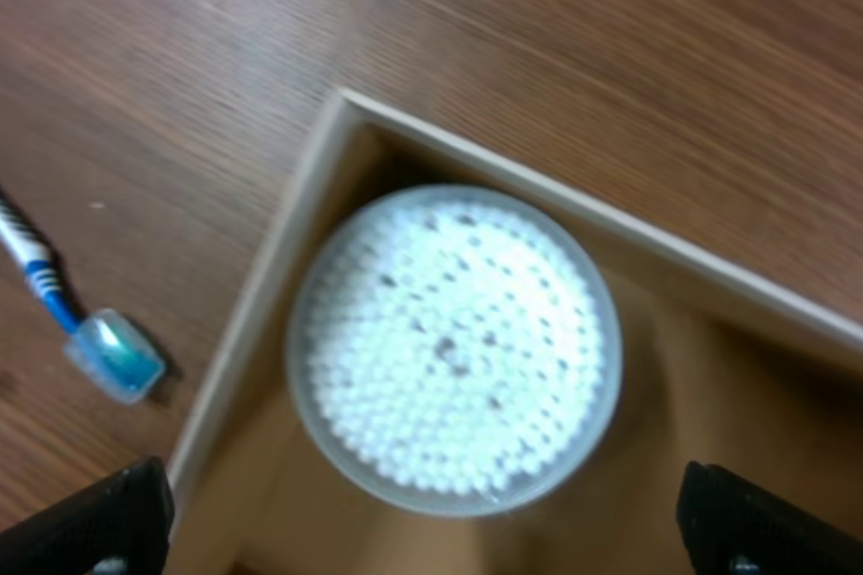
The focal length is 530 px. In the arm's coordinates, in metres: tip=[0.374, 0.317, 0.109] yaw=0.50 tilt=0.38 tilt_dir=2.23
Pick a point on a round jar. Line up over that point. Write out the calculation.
Round jar: at (451, 352)
Where the gripper would land: (447, 422)
Error right in the picture ≈ 0.002 m
Error up in the picture ≈ 0.017 m
Picture right, in the arm's axes = (cos(yaw), sin(yaw)) = (cos(0.50), sin(0.50)) = (0.878, 0.479)
Picture up, in the arm's axes = (-sin(yaw), cos(yaw)) = (-0.479, 0.878)
Move = error right × picture right + error up × picture up = 0.002 × (0.878, 0.479) + 0.017 × (-0.479, 0.878) = (-0.006, 0.016) m
Target = tip + move = (0.374, 0.317) + (-0.006, 0.016) = (0.368, 0.333) m
Length of the move = √((-0.006)² + 0.016²) = 0.017 m
Lined up before the move (within 0.02 m)? 0.017 < 0.02, so yes
